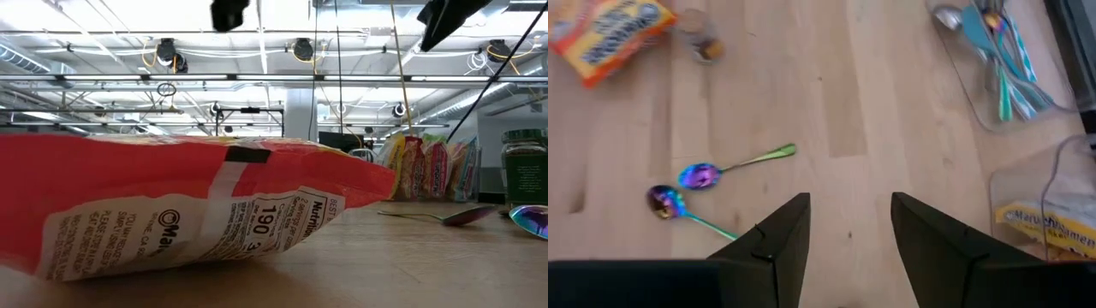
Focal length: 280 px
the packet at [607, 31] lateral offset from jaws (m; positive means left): +0.247
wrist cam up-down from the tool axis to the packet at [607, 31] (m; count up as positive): +0.078
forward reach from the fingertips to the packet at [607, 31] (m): 0.232
